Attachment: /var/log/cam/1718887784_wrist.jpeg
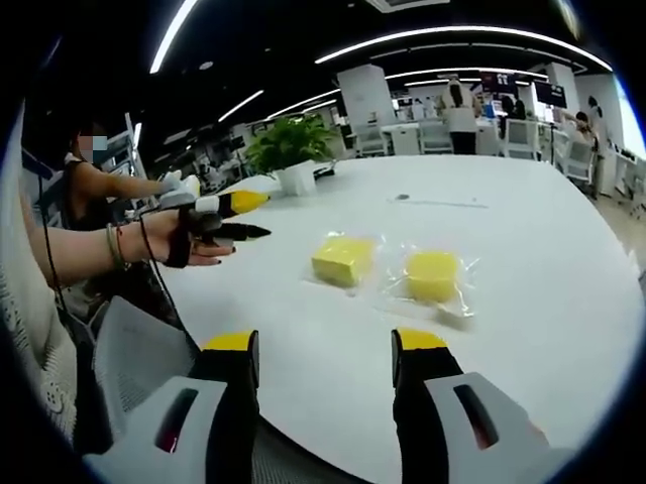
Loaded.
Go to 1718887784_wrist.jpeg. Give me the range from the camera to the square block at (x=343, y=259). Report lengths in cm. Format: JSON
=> {"answer_cm": 34.2}
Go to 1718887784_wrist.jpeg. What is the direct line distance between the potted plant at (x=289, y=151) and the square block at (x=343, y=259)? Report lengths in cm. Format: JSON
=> {"answer_cm": 55.8}
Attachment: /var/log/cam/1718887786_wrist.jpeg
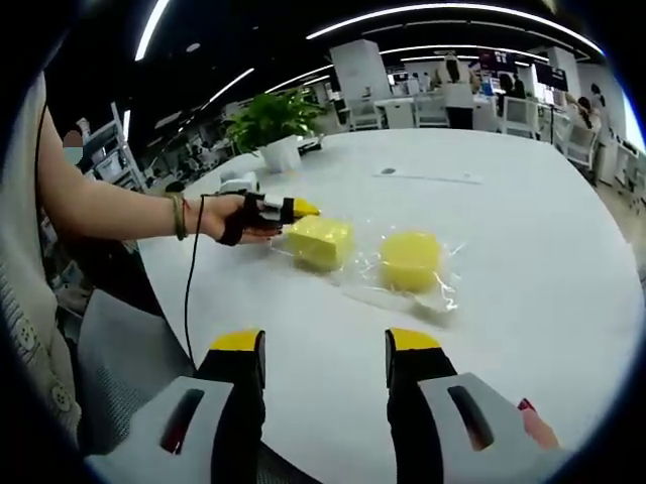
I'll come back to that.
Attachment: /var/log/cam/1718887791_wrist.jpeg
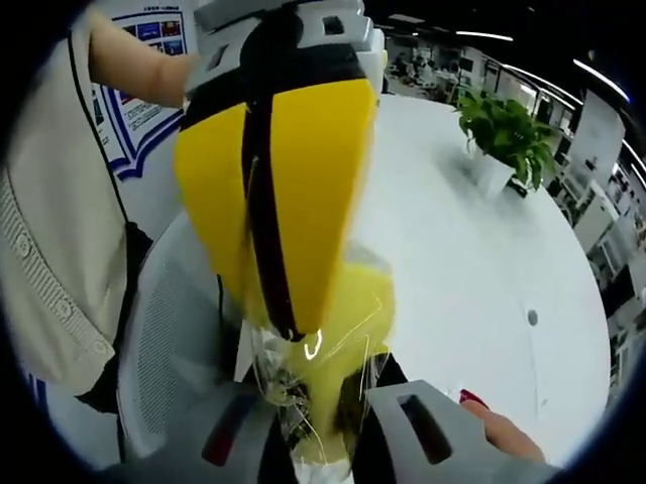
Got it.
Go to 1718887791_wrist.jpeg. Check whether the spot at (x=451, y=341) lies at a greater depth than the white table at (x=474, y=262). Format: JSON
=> {"answer": false}
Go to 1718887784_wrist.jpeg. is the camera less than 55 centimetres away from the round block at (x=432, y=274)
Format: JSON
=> {"answer": true}
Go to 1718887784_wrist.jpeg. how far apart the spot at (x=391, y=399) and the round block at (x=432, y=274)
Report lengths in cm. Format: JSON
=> {"answer_cm": 16.8}
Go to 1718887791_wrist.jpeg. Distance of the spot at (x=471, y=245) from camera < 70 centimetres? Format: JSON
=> {"answer": true}
